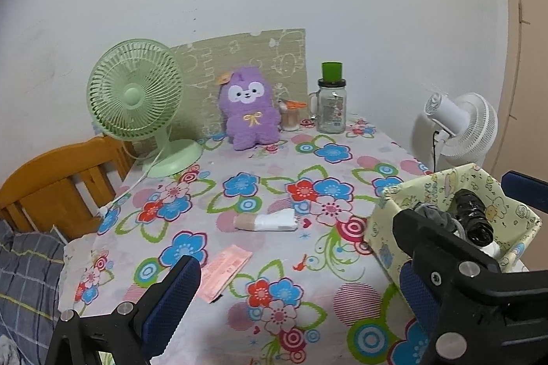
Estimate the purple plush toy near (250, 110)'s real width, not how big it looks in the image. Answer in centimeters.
13.3 cm
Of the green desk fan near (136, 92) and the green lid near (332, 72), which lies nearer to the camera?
the green desk fan
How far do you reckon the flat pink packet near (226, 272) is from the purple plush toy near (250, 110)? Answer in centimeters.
39.7 cm
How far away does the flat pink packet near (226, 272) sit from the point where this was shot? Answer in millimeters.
300 mm
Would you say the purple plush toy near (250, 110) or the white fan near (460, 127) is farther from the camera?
the white fan
